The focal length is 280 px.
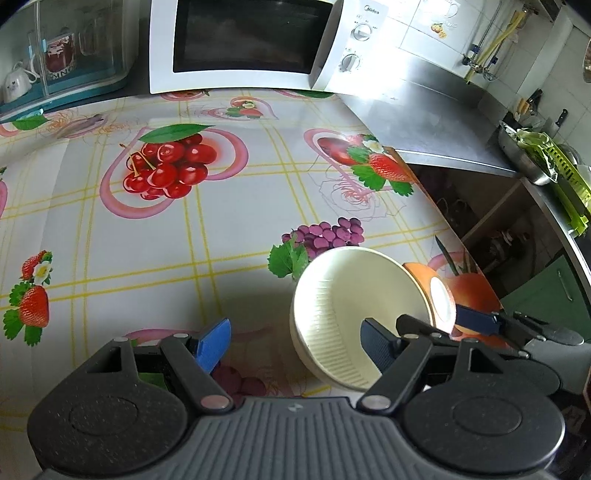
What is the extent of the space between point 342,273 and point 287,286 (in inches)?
2.13

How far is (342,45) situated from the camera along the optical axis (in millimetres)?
402

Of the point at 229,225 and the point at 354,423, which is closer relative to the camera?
the point at 354,423

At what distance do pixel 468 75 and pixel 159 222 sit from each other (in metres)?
1.36

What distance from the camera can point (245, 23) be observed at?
12.86 inches

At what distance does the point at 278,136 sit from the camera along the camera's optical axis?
0.36m

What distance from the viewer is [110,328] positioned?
0.590 ft

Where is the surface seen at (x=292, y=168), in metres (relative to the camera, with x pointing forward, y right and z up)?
(0.328, -0.004, 0.108)

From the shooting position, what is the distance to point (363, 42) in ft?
1.35

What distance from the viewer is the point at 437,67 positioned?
32.01 inches

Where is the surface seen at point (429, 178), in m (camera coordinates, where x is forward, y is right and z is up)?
(1.330, 0.726, 0.418)

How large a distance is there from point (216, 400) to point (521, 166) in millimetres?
1075

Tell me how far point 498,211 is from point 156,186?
1196 millimetres

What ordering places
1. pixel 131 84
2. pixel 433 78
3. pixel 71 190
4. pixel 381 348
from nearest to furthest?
pixel 381 348, pixel 71 190, pixel 131 84, pixel 433 78

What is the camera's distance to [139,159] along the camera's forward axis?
0.28m

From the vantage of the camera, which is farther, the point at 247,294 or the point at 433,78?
the point at 433,78

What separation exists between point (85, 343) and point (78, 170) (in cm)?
21.6

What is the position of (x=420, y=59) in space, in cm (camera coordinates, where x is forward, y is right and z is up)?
(77.5, 47.8, 75.3)

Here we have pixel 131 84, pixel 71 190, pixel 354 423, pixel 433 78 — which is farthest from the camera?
pixel 433 78

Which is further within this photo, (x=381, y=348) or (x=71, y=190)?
(x=71, y=190)

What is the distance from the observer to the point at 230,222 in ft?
0.86

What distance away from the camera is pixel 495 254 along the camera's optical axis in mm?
1073

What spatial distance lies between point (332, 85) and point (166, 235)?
465mm
